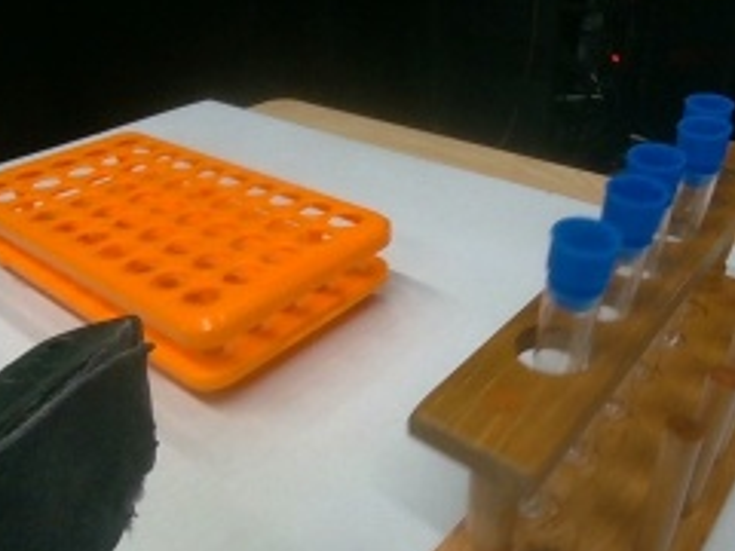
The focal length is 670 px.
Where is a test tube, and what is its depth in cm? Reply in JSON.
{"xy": [586, 237], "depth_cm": 15.9}
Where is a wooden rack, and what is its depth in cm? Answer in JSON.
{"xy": [604, 451], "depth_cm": 24.6}
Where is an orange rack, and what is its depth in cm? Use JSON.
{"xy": [148, 231], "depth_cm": 33.5}
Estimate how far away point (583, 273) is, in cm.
15.2
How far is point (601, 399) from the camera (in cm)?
17.3
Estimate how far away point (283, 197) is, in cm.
37.4
